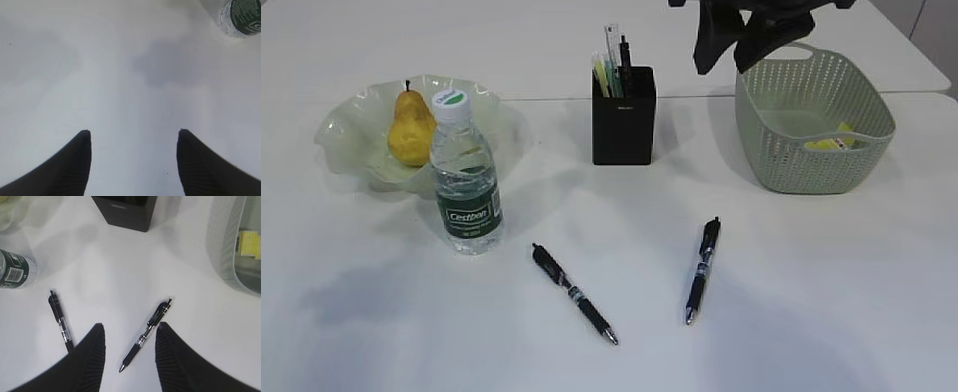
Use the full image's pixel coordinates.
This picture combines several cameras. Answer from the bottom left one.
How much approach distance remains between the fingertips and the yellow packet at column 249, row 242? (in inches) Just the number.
7.5

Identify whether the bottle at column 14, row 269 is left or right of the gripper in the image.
left

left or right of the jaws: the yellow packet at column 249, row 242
right

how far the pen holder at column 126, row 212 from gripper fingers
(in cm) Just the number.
19.9

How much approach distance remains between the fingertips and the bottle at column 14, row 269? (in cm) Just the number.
19.2

